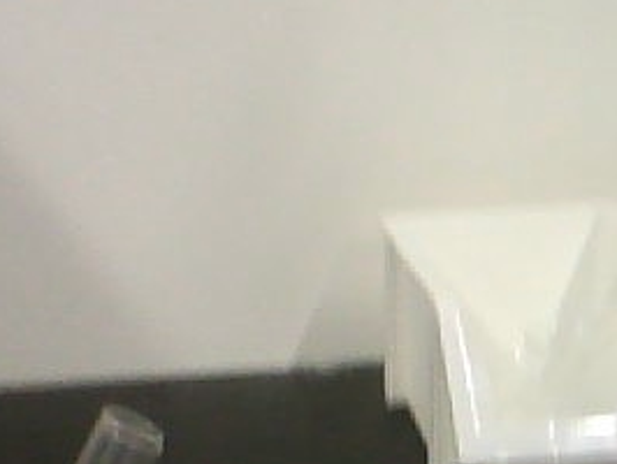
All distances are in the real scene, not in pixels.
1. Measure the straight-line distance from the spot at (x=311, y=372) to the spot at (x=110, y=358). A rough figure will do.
distance from the spot at (x=311, y=372) to the spot at (x=110, y=358) is roughly 14 cm
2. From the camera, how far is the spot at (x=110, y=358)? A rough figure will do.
The scene depth at the spot at (x=110, y=358) is 78 cm.
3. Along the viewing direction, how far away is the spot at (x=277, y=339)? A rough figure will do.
From the viewpoint of this photo, the spot at (x=277, y=339) is 79 cm away.
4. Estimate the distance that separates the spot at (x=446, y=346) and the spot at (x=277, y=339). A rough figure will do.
The spot at (x=277, y=339) lies at a distance from the spot at (x=446, y=346) of about 27 cm.
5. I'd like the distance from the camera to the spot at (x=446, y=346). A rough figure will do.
The spot at (x=446, y=346) appears at a camera distance of 54 cm.
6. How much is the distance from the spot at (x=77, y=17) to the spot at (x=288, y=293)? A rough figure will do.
distance from the spot at (x=77, y=17) to the spot at (x=288, y=293) is roughly 23 cm
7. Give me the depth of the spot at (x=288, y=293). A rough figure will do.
In camera coordinates, the spot at (x=288, y=293) has a depth of 79 cm.
